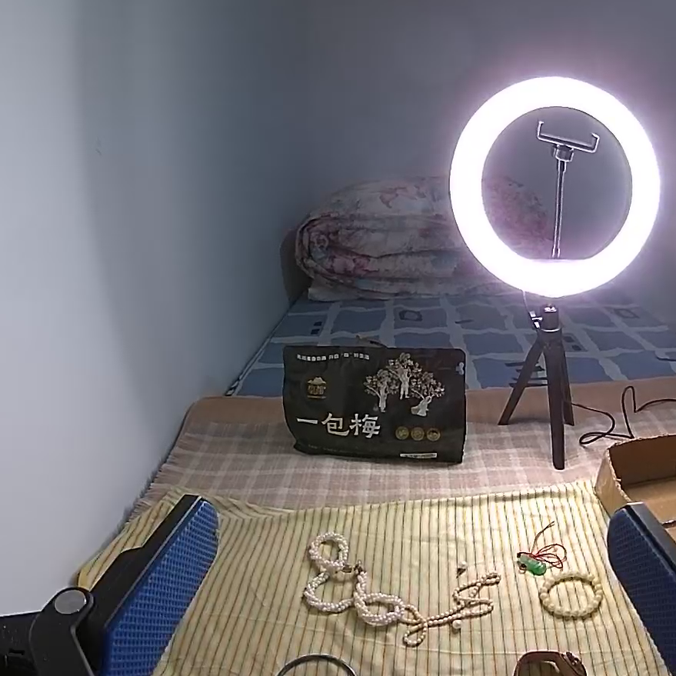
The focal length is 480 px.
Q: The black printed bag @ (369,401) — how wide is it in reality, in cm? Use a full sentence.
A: The true width of the black printed bag @ (369,401) is 14.4 centimeters.
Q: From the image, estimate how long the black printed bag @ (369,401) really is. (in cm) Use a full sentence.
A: In real life, the black printed bag @ (369,401) is about 23.7 centimeters long.
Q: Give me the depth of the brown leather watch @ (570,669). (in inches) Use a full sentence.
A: The camera sees the brown leather watch @ (570,669) at a depth of 12.0 inches.
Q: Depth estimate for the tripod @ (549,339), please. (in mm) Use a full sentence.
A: The tripod @ (549,339) has a depth from the camera of 584 millimeters.
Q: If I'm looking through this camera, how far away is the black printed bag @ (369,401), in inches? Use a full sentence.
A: The black printed bag @ (369,401) sits 23.6 inches from the camera.
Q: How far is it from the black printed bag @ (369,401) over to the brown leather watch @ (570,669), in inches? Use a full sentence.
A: The distance of the black printed bag @ (369,401) from the brown leather watch @ (570,669) is about 15.5 inches.
